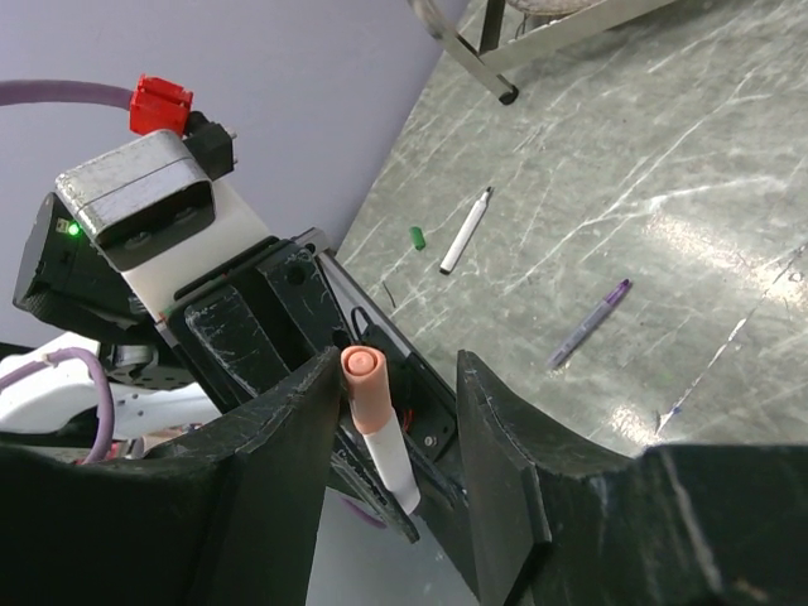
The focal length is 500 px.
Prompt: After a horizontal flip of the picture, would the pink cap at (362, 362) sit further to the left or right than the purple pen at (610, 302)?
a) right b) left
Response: a

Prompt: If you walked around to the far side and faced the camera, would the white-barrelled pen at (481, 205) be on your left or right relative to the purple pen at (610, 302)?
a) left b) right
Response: b

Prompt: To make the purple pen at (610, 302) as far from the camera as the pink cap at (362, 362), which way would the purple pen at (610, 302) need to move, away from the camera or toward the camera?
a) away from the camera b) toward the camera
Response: b

